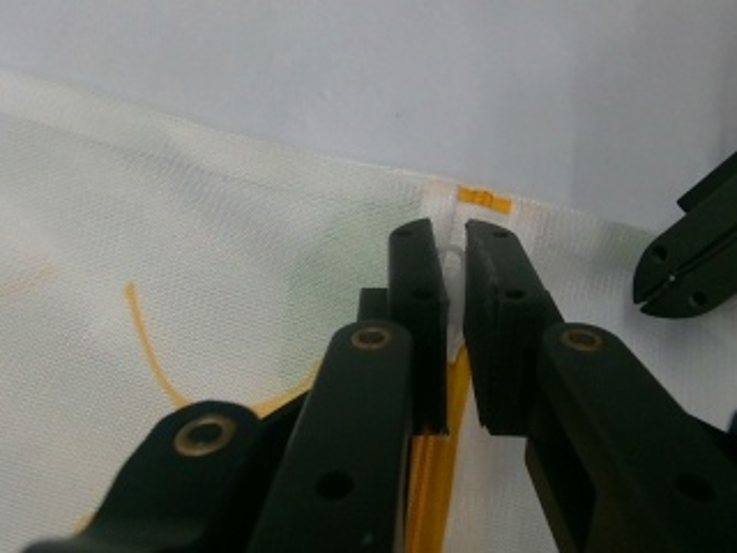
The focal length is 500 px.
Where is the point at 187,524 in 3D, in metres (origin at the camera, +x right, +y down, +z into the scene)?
(-0.016, 0.022, 0.045)

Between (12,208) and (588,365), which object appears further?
(12,208)

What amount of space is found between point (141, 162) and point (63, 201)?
1.9 cm

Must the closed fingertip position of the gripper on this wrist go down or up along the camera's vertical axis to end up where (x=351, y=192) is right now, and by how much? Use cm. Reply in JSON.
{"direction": "up", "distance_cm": 2.2}

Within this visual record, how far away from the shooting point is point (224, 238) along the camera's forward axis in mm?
119

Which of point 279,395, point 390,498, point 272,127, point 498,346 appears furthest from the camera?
point 272,127

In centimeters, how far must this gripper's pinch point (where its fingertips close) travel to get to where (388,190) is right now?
3.0

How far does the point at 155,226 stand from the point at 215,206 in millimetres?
14

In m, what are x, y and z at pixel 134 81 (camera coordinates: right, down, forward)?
(-0.059, -0.050, 0.133)

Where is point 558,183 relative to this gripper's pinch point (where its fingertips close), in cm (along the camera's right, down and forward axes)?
(2.8, -2.6, 1.3)

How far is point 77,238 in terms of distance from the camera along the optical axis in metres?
0.120

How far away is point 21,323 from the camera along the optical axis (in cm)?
11.5

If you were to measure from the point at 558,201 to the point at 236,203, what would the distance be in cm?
7.9

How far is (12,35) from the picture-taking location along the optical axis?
0.137 meters

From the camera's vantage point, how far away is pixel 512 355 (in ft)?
0.219

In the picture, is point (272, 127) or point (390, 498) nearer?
point (390, 498)

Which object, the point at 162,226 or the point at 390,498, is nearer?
the point at 390,498

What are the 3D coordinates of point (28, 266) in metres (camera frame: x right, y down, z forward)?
(-0.075, -0.002, 0.119)

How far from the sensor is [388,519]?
0.042 m

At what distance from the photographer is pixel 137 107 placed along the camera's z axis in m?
0.130

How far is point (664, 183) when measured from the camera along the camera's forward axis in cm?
12.2

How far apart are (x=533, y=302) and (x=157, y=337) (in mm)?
83

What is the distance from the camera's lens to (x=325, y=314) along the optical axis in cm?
11.3

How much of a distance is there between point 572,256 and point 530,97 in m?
0.047

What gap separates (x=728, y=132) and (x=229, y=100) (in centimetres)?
13.3

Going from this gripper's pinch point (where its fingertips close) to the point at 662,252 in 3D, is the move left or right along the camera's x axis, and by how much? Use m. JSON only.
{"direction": "right", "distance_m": 0.041}

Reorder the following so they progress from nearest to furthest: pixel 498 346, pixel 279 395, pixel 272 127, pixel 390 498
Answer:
pixel 390 498 < pixel 498 346 < pixel 279 395 < pixel 272 127
